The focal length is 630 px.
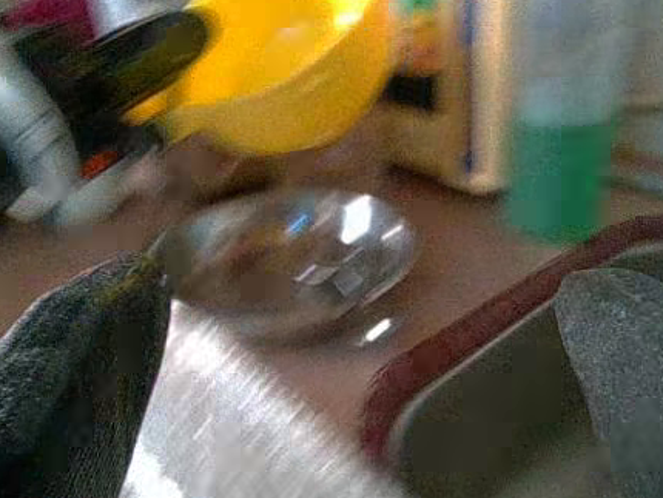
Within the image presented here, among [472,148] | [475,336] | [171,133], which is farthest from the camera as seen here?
[472,148]

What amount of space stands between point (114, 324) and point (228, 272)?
0.34 m

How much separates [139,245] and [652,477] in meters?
0.44

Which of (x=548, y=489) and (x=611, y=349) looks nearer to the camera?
(x=611, y=349)

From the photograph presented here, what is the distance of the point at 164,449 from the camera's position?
10.21 inches

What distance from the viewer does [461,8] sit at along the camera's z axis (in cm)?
39.3

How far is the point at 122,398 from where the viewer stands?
0.261ft

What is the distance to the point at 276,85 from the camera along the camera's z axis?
0.28m

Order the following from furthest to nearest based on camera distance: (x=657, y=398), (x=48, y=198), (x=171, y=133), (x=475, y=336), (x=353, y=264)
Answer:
1. (x=353, y=264)
2. (x=475, y=336)
3. (x=171, y=133)
4. (x=48, y=198)
5. (x=657, y=398)

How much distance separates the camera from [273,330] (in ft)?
1.12

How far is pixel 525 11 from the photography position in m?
0.35

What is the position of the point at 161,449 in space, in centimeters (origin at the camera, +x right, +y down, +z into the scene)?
(-7.3, 8.5, 26.0)

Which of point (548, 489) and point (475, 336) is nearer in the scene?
point (475, 336)

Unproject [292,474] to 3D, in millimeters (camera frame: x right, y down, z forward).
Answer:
(-16, 87, 240)

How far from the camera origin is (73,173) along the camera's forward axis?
23.4 centimetres

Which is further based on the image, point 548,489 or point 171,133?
point 548,489

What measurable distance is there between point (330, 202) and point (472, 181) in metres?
0.10

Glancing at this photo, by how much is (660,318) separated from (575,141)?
1.059ft

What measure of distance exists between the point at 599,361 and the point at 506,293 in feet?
0.95

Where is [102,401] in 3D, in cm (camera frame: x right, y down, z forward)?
(-2.7, 1.8, 7.3)

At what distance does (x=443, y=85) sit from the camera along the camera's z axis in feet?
1.41

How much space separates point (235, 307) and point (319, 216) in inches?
3.65

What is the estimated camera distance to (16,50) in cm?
21.7
